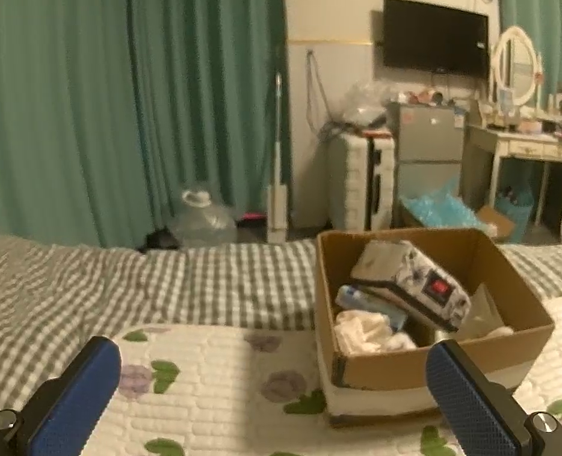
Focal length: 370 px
From where the picture was taken, the brown cardboard box @ (532, 314) is about 0.31 m away.
Checking the small fridge @ (430, 146) against the red label @ (441, 286), the farther from the camera turns out to be the small fridge.
From the look of it, the bluish packet @ (364, 302) is 0.36 m from the camera.
